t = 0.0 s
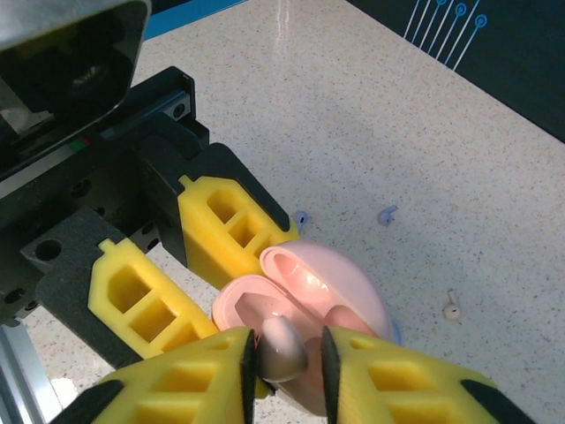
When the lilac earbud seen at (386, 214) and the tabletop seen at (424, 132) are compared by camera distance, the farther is the tabletop.
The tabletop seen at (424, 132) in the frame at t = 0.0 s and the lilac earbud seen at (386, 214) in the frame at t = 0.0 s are 169 millimeters apart.
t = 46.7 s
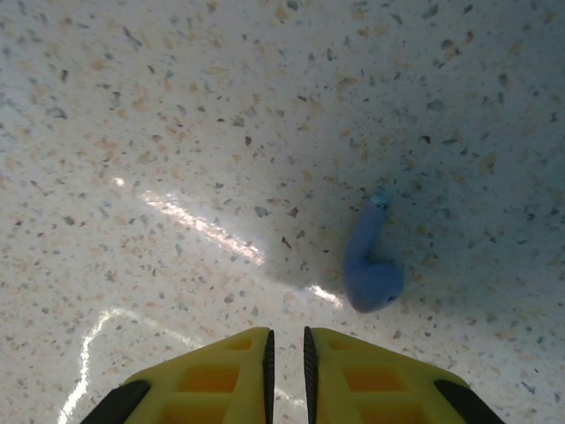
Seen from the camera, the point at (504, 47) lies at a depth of 77 millimeters.
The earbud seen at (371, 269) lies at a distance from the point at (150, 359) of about 96 millimeters.
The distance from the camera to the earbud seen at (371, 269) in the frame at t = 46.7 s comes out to 98 millimeters.
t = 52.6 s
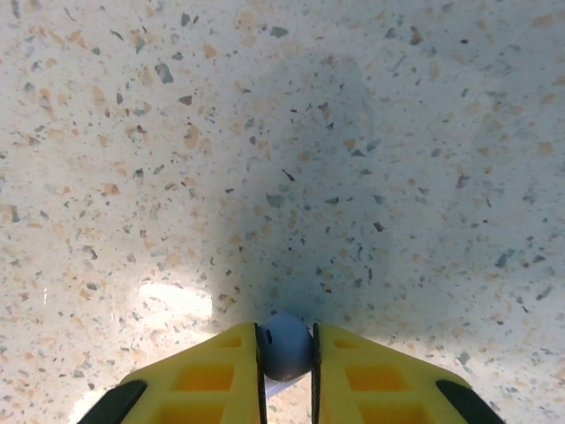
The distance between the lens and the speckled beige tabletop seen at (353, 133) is 83 millimeters.
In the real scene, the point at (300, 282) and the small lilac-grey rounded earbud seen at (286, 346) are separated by 18 millimeters, point to point.
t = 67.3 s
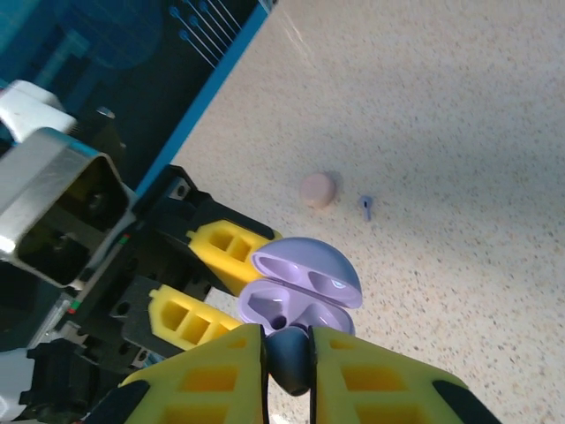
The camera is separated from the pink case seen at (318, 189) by 450 millimeters.
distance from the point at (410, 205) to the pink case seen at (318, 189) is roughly 116 millimeters
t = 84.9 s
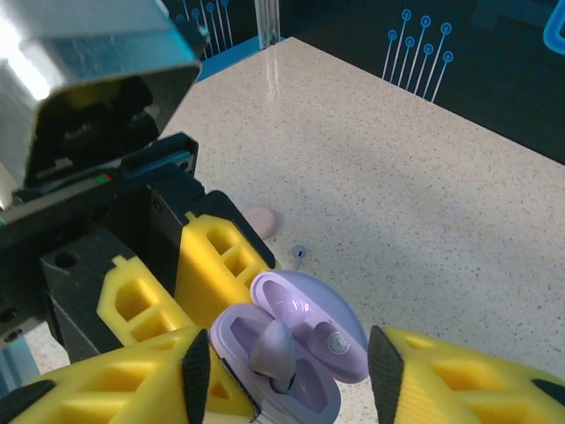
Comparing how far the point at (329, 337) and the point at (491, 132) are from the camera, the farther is the point at (491, 132).
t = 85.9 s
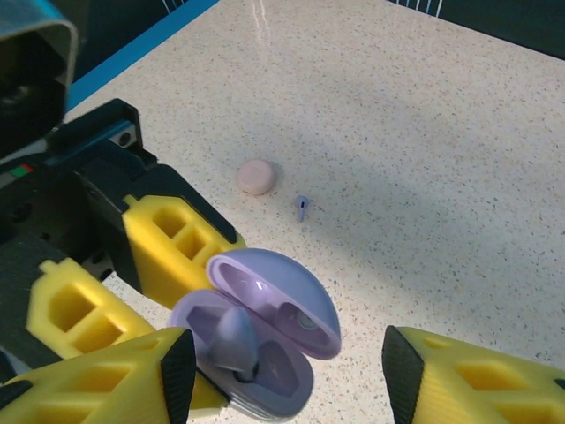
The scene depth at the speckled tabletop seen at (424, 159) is 430 millimeters.
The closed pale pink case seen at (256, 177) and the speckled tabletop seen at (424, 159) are 211 millimeters apart.
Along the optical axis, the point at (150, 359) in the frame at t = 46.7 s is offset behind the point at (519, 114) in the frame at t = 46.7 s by 55 millimeters.
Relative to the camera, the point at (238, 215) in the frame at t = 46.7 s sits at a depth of 106 millimeters.
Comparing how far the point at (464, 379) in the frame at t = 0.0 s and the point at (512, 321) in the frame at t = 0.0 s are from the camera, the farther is the point at (512, 321) in the frame at t = 0.0 s.
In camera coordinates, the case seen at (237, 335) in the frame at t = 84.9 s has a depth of 112 millimeters.
